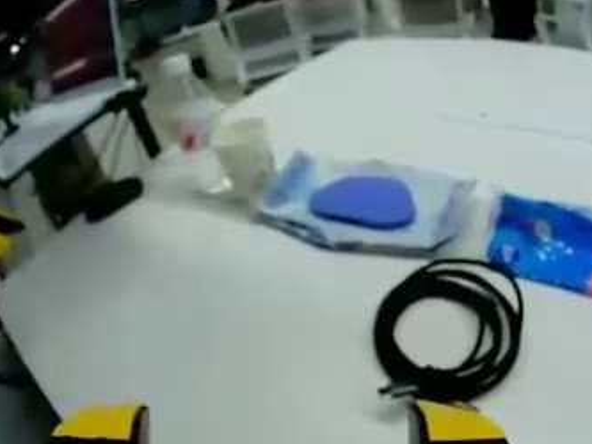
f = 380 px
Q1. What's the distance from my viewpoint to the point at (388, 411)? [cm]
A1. 20.1 cm

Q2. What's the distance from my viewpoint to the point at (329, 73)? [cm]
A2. 82.9 cm

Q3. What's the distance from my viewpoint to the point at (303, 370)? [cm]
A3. 24.0 cm

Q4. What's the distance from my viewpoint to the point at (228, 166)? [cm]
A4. 39.6 cm

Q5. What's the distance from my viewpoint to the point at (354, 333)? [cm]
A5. 25.5 cm

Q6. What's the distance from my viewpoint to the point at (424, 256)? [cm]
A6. 29.8 cm

